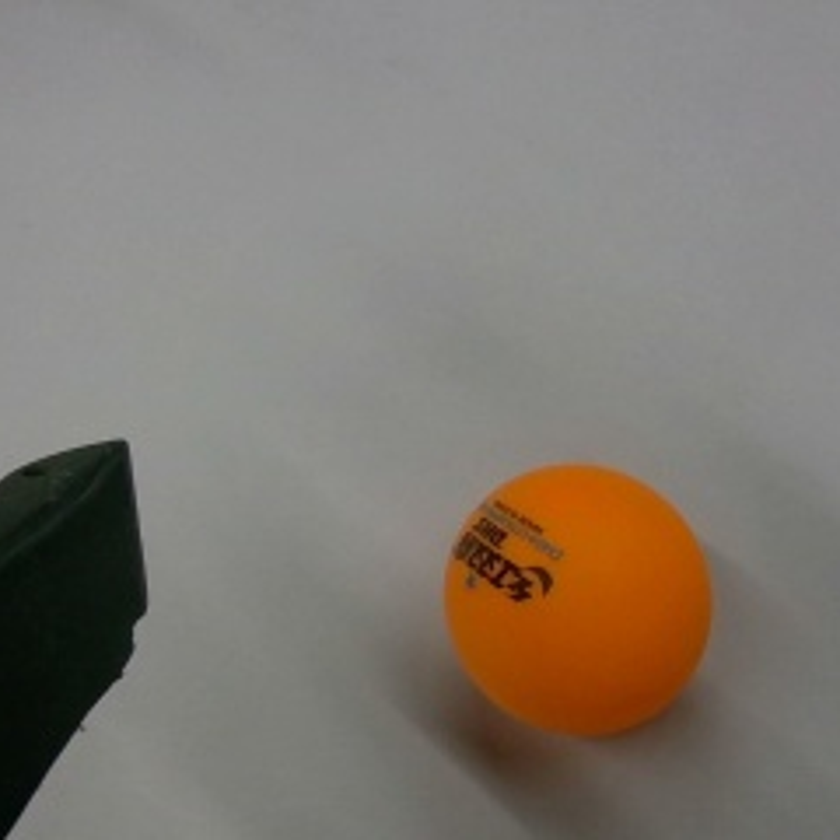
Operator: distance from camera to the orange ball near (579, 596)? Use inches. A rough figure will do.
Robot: about 4 in
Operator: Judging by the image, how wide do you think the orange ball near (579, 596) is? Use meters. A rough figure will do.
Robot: about 0.04 m
